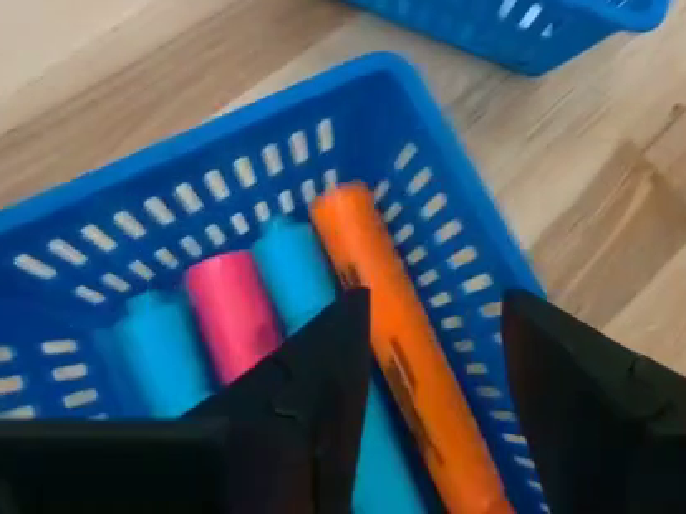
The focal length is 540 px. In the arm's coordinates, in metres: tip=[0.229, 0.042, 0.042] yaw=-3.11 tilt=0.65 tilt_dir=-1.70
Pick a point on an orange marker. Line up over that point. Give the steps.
Orange marker: pixel (396, 339)
Where the gripper would land: (423, 325)
Gap right in the image ≈ -0.007 m
Gap up in the image ≈ -0.004 m
Image right, in the arm's axes = (cos(yaw), sin(yaw)) = (cos(-3.11), sin(-3.11)) = (-1.000, -0.032)
Image up, in the arm's axes = (-sin(yaw), cos(yaw)) = (0.032, -1.000)
Move = gap right · image right + gap up · image up = -0.007 · (-1.000, -0.032) + (-0.004) · (0.032, -1.000) = (0.007, 0.004) m
New position = tip + move = (0.229, 0.042) + (0.007, 0.004) = (0.236, 0.046) m
Length of the move = √(0.007² + 0.004²) = 0.008 m
Lined up to begin with (within 0.02 m)? 0.008 < 0.02, so yes
